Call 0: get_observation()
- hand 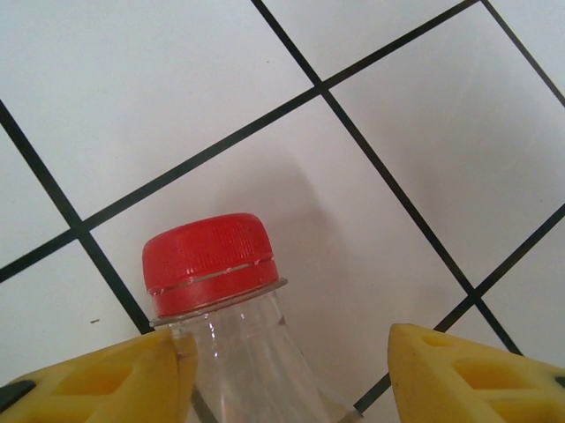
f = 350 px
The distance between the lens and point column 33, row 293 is 0.10 meters.
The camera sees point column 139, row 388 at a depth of 0.06 meters.
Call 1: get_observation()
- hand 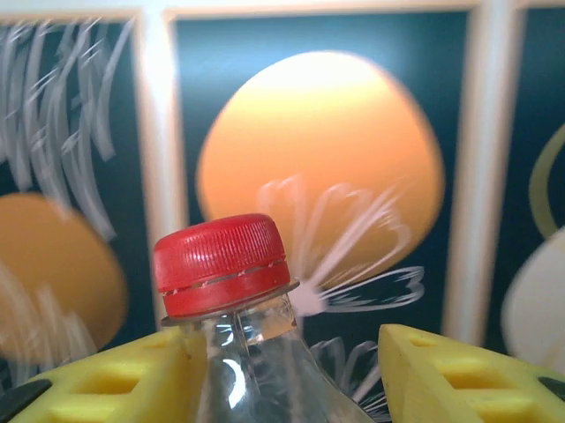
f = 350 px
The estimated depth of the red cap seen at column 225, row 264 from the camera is 0.08 meters.
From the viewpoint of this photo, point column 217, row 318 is 0.08 meters away.
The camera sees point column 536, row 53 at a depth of 0.35 meters.
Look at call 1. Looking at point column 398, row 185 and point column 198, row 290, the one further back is point column 398, row 185.
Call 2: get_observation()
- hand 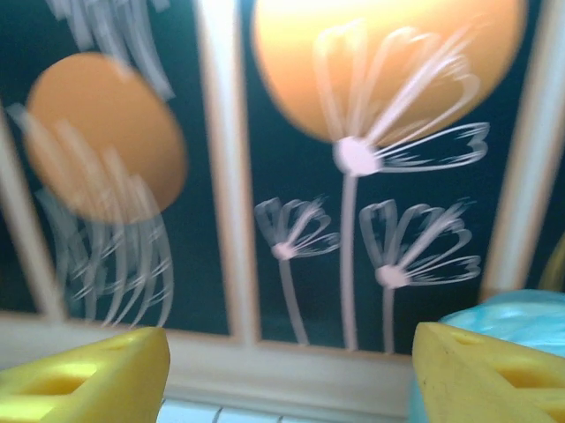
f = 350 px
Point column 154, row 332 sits 0.09 meters from the camera.
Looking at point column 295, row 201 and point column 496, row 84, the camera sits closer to point column 496, row 84.
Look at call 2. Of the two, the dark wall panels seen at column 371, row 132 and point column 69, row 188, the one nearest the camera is the dark wall panels seen at column 371, row 132.
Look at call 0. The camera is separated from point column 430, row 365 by 0.07 meters.
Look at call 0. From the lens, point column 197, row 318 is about 0.08 meters away.
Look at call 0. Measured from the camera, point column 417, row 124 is 0.14 meters away.
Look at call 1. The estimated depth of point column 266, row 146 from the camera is 0.38 meters.
